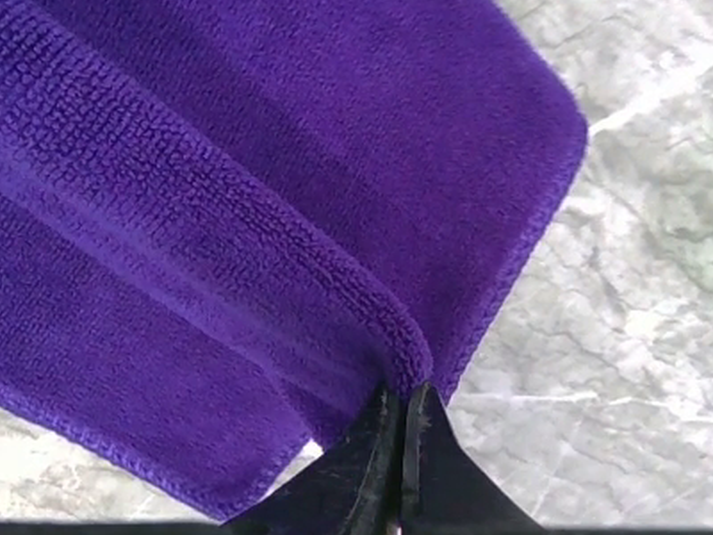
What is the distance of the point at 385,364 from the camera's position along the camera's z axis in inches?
5.64

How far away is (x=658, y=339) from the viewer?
0.755 ft

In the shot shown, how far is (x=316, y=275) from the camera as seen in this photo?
136 mm

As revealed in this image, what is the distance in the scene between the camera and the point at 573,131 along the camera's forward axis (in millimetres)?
193

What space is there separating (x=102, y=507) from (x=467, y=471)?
14.6 centimetres

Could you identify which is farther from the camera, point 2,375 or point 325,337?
point 2,375

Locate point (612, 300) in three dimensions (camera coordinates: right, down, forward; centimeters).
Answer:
(8.3, 1.1, 22.1)

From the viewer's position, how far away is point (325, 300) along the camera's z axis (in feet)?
0.45

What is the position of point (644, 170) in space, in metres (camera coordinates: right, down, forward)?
(0.089, -0.030, 0.210)

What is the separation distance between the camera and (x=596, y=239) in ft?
0.70

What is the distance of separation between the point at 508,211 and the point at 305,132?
0.06 m

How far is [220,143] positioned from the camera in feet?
0.58

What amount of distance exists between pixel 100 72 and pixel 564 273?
0.14 m

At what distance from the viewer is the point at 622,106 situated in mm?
202

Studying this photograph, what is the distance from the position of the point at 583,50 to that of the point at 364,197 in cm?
7.5

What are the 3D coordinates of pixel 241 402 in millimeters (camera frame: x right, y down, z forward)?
(-31, 37, 194)

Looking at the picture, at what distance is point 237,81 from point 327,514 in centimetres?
12.1

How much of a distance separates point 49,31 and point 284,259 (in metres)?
0.05

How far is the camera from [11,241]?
172 millimetres

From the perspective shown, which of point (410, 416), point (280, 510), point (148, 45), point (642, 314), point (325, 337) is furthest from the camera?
point (642, 314)

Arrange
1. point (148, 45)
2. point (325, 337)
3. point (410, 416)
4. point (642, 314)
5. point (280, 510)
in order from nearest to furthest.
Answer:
point (280, 510)
point (410, 416)
point (325, 337)
point (148, 45)
point (642, 314)

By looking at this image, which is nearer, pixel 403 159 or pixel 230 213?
pixel 230 213
